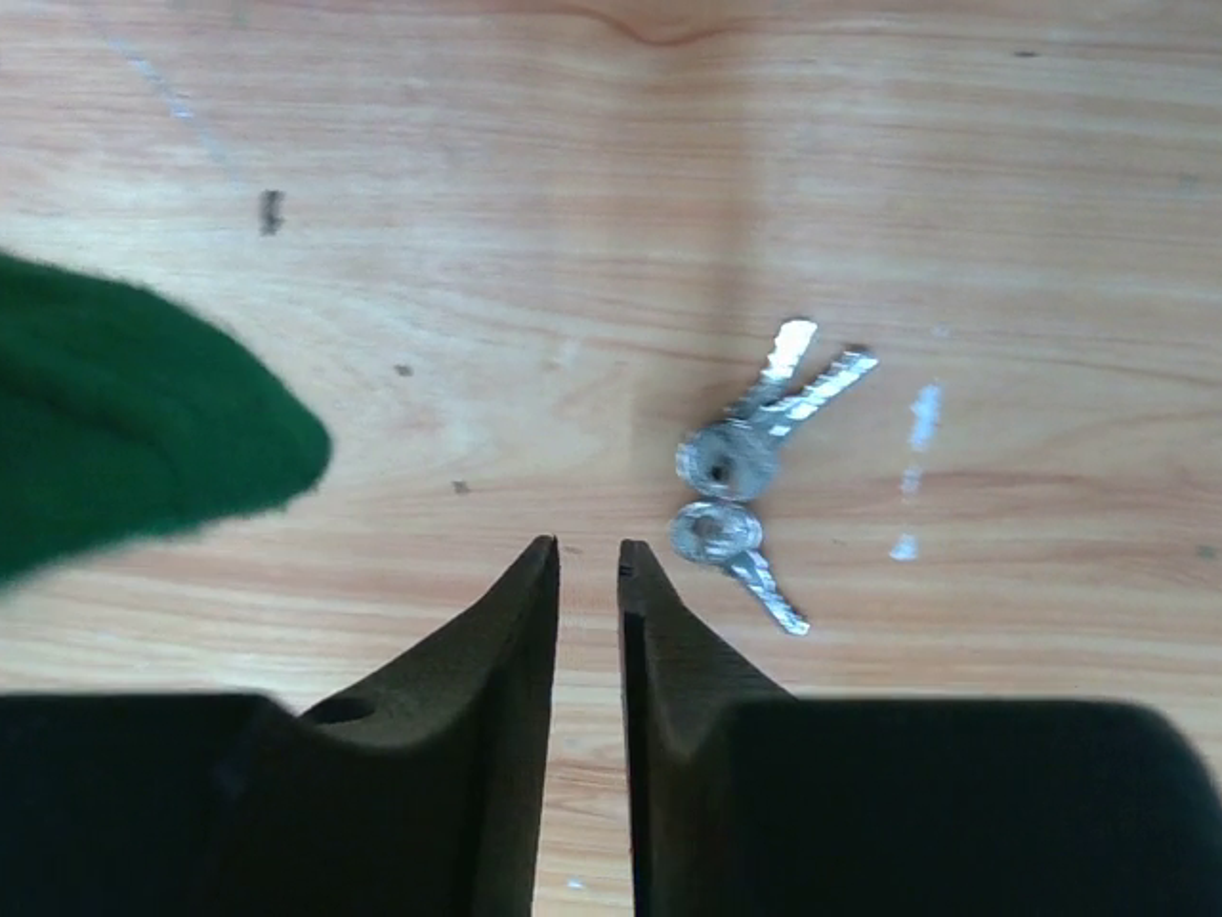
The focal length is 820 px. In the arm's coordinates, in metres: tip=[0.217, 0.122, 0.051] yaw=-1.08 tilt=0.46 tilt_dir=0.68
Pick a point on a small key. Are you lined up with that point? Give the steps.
Small key: at (713, 526)
Where the gripper would land: (614, 472)
Gap right in the picture ≈ 0.023 m
Gap up in the picture ≈ -0.012 m
Picture right, in the arm's axes = (cos(yaw), sin(yaw)) = (cos(-1.08), sin(-1.08)) = (0.471, -0.882)
Picture up, in the arm's axes = (-sin(yaw), cos(yaw)) = (0.882, 0.471)
Move = gap right * picture right + gap up * picture up = 0.023 * (0.471, -0.882) + (-0.012) * (0.882, 0.471) = (0.000, -0.026) m
New position = tip + move = (0.217, 0.122) + (0.000, -0.026) = (0.217, 0.096) m
Distance to move = sqrt(0.000^2 + (-0.026)^2) = 0.026 m
Lined up (within 0.02 m)? 0.026 >= 0.02, so no
